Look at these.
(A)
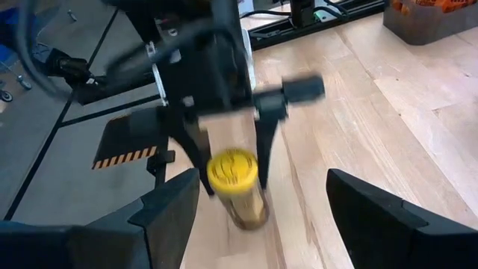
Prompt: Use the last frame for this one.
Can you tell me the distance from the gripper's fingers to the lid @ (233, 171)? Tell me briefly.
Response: From the end effector fingertips to the lid @ (233, 171) it is 116 millimeters.

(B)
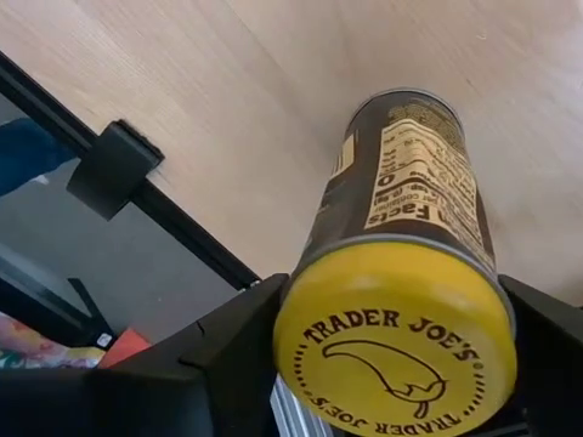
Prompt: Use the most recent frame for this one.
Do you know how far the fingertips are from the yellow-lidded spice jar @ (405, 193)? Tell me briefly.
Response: The yellow-lidded spice jar @ (405, 193) sits 33 millimeters from the gripper's fingertips.

